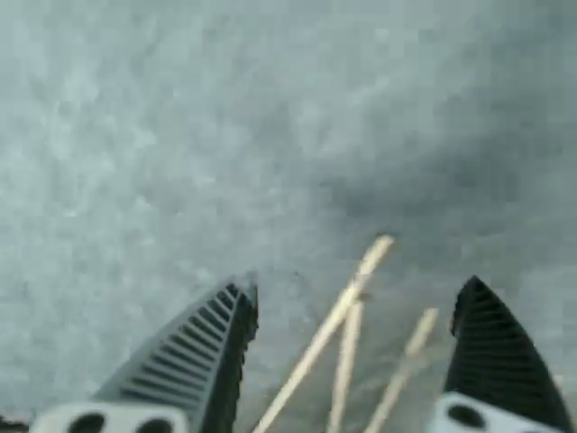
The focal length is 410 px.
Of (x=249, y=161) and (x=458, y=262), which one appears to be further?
(x=458, y=262)

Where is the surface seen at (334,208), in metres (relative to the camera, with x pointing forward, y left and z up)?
(0.171, -0.020, 0.004)

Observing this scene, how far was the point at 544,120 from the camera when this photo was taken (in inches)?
6.19

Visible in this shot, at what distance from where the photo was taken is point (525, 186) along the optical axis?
168 mm

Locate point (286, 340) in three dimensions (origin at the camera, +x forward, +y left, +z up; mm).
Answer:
(204, 1, -61)

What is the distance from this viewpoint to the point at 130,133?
157 mm

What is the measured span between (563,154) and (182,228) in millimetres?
159

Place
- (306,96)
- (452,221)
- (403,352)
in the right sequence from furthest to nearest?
(403,352)
(452,221)
(306,96)

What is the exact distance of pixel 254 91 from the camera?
0.15m

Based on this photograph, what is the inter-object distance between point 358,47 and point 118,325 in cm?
16.4

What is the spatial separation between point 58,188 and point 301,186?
0.325ft

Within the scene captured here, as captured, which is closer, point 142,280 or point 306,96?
point 306,96

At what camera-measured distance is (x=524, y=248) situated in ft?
0.59

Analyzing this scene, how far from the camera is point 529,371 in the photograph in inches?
3.16

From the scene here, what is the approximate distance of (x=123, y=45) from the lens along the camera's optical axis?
5.68 inches

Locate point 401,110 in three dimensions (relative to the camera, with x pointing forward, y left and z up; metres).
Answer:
(0.155, -0.043, 0.041)

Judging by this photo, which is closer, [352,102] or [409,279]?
[352,102]

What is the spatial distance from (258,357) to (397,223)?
0.325 ft

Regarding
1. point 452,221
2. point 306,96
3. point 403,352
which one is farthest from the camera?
point 403,352

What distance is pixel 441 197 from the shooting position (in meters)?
0.17

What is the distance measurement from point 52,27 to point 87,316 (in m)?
0.13

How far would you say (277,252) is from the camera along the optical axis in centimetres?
18.0

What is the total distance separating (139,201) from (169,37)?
0.07 metres
